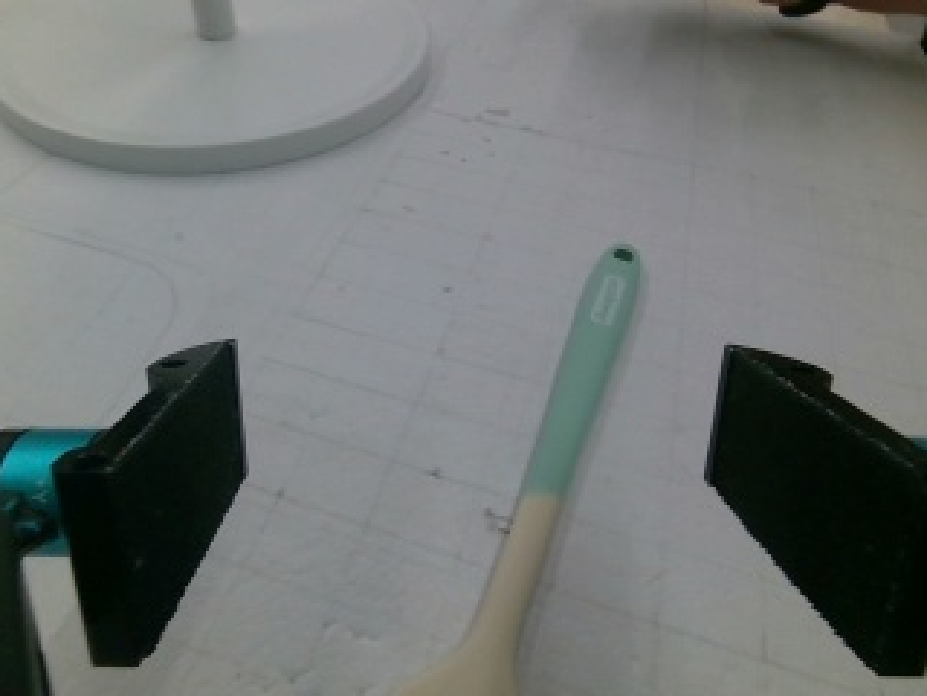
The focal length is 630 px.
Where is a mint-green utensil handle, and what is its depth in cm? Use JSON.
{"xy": [606, 297], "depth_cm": 20.8}
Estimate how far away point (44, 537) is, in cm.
7.1
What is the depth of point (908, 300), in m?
0.218
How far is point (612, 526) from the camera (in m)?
0.159
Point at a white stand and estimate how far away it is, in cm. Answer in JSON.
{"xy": [143, 85], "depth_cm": 27.1}
